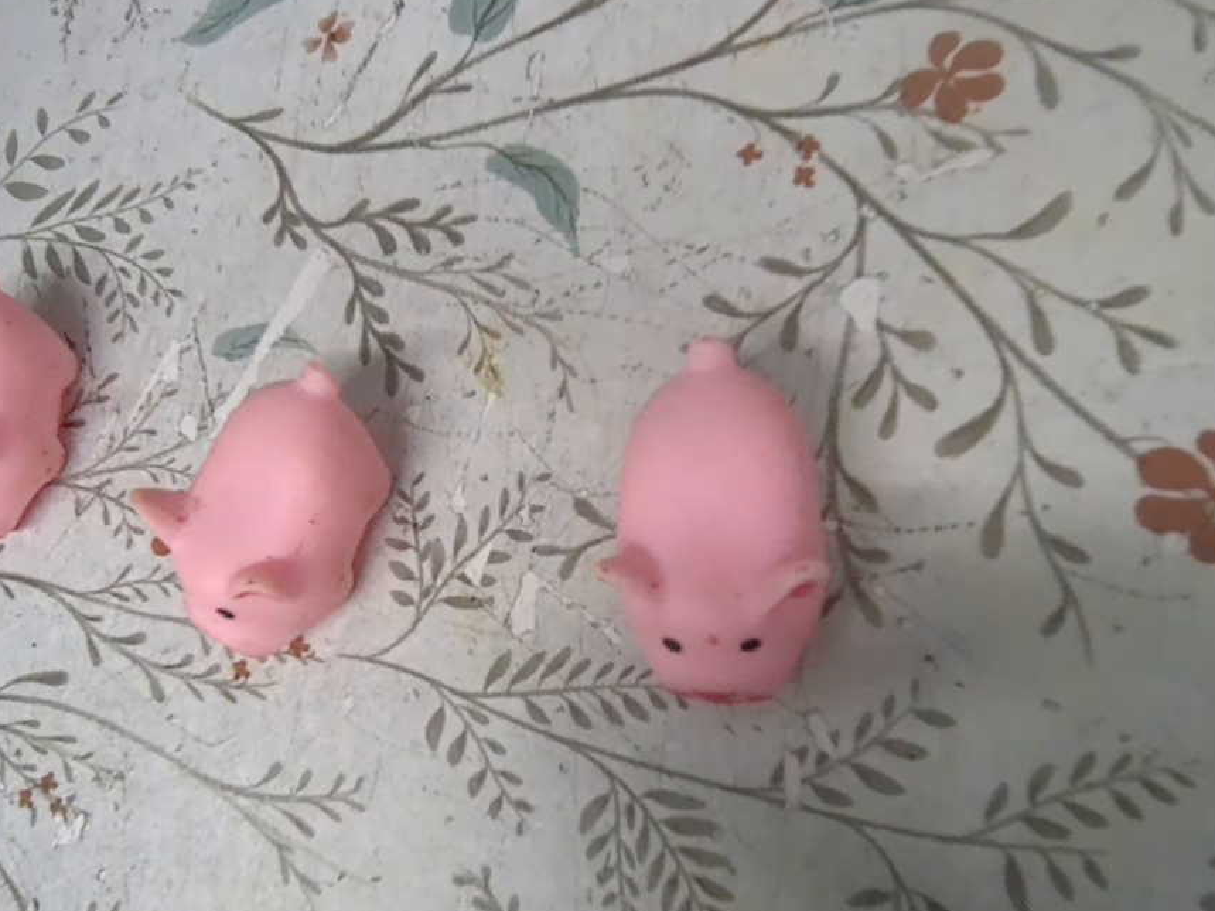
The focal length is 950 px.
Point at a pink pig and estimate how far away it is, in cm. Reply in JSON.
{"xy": [720, 555], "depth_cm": 13.4}
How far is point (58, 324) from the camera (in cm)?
21.2
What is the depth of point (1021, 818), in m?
0.14
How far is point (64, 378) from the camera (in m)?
0.20
